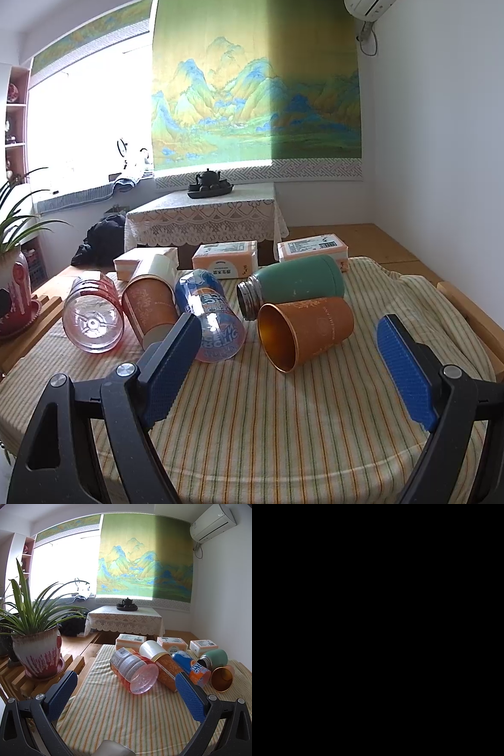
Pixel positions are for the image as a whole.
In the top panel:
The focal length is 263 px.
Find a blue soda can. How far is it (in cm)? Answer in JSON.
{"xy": [213, 319], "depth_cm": 24.5}
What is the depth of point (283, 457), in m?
0.153
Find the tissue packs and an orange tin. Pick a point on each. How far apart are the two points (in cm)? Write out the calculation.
Tissue packs: pixel (227, 257), depth ≈ 43.8 cm
Orange tin: pixel (321, 329), depth ≈ 23.9 cm
Offset across the image ≈ 14.5 cm
Depth offset = 43.8 - 23.9 = 19.9 cm
Straight-line distance = sqrt(offset across the image^2 + depth offset^2) = sqrt(14.5^2 + 19.9^2) = 24.6 cm
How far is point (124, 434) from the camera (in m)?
0.041
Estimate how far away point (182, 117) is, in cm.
154.5
